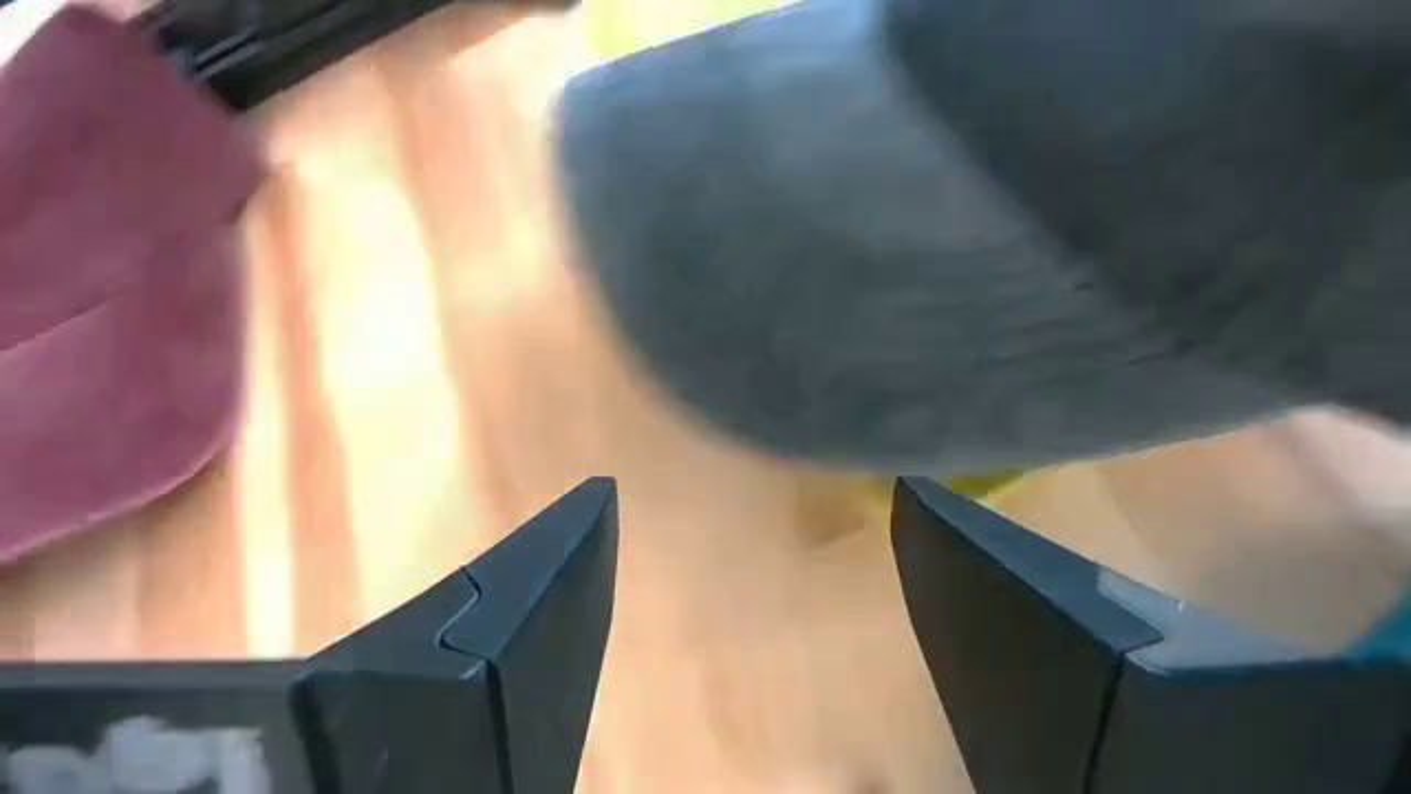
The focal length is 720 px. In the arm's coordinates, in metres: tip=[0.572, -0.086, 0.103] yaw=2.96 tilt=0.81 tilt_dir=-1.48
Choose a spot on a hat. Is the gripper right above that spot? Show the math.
Hat: at (128, 166)
Going straight down, the gripper lands at: (843, 607)
Offset right in the image ≈ -0.248 m
Offset up in the image ≈ 0.161 m
Image right, in the arm's axes = (cos(yaw), sin(yaw)) = (cos(2.96), sin(2.96)) = (-0.984, 0.181)
Image up, in the arm's axes = (-sin(yaw), cos(yaw)) = (-0.181, -0.984)
Move = offset right × image right + offset up × image up = -0.248 × (-0.984, 0.181) + 0.161 × (-0.181, -0.984) = (0.215, -0.203) m
New position = tip + move = (0.572, -0.086) + (0.215, -0.203) = (0.787, -0.289) m
Distance to move = √(0.215² + (-0.203)²) = 0.296 m
Lined up (within 0.02 m)? 0.296 ≥ 0.02, so no
